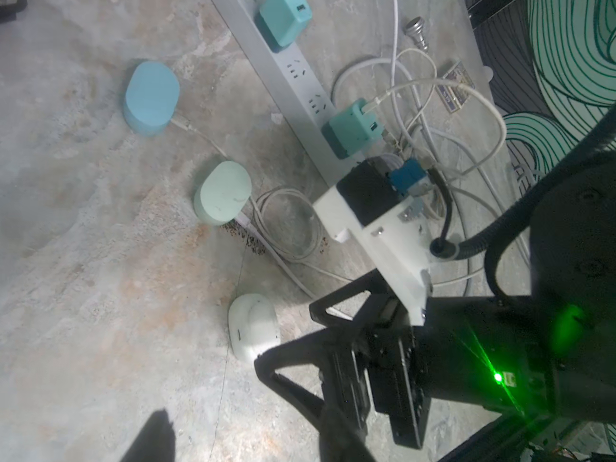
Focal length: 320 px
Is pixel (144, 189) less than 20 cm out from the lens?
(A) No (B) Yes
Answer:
(A) No
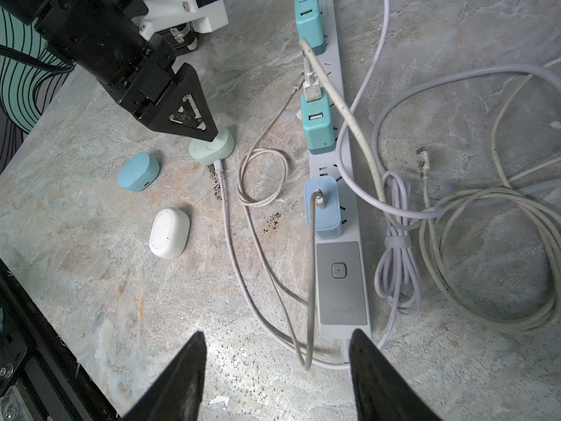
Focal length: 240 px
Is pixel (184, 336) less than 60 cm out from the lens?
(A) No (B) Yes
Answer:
(B) Yes
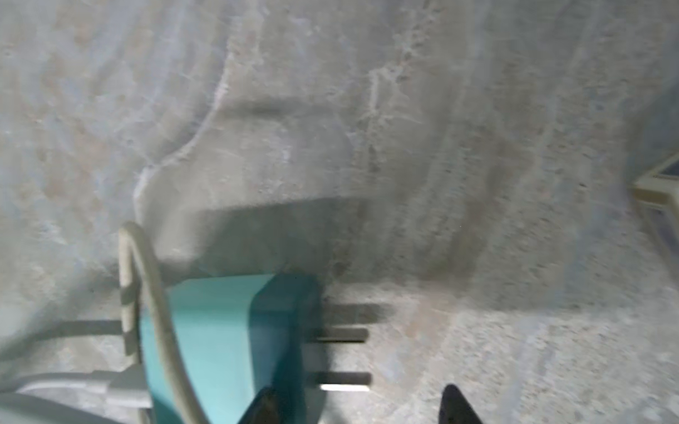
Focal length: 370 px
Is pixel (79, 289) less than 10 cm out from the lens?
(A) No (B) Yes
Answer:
(A) No
